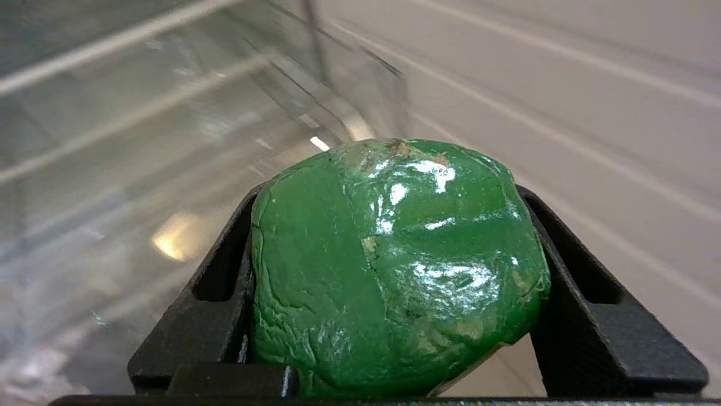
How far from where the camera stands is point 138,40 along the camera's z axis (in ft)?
1.33

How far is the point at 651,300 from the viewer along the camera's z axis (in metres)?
0.26

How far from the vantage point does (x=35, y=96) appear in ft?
1.28
